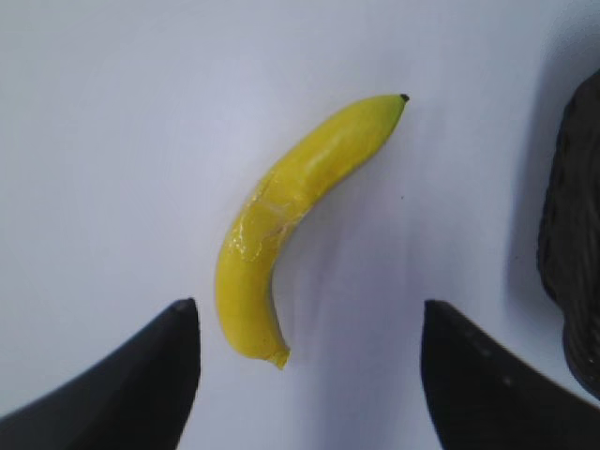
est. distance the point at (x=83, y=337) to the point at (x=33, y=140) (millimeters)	113
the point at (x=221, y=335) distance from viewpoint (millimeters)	269
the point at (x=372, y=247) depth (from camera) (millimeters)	262
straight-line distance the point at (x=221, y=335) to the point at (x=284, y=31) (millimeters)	174
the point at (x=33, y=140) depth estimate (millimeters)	252
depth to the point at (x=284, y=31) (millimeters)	247
